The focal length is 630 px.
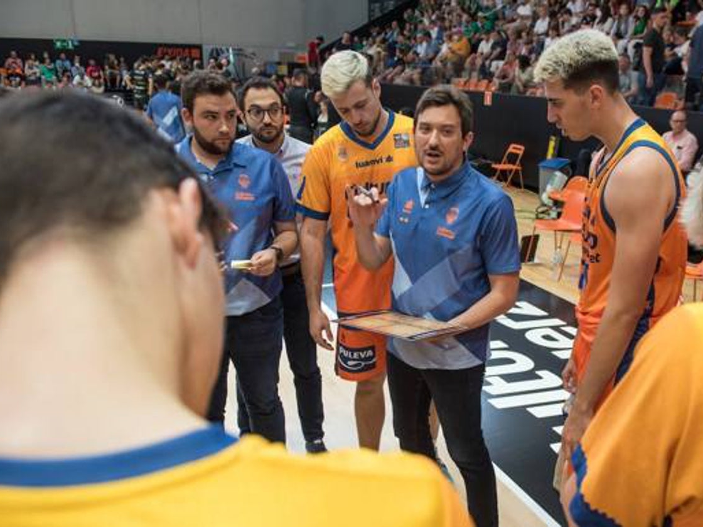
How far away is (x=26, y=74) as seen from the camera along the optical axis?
819 inches

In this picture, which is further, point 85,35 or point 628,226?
point 85,35

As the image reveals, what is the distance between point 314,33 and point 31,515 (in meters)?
26.7

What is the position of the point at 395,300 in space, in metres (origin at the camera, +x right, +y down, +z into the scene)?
(0.18, 0.15, 2.53)

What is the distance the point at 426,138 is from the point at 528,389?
2234mm

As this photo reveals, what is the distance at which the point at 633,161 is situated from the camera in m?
1.90

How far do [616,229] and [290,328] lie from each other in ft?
5.73

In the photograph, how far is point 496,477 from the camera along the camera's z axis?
3062mm

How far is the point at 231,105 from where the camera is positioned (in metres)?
2.69

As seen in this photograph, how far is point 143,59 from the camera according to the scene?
72.1 feet

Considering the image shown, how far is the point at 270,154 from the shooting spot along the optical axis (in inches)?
116

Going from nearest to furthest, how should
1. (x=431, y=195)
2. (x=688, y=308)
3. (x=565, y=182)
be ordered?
(x=688, y=308) → (x=431, y=195) → (x=565, y=182)

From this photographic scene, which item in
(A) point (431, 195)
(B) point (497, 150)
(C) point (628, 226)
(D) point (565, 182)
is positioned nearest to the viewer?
(C) point (628, 226)

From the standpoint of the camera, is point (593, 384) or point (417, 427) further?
point (417, 427)

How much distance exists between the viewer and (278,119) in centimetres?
322

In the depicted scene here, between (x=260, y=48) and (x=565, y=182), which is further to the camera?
(x=260, y=48)

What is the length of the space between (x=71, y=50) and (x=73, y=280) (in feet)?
81.7

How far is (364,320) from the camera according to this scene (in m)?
2.35

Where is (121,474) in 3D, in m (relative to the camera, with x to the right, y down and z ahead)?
(-0.19, 0.18, 0.53)

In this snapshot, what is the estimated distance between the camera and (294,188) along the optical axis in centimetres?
332

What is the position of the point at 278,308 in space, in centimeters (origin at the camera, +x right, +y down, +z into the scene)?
(-33, 21, 283)

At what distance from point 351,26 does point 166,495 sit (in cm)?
2633

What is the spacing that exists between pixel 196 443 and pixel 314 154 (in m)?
2.40
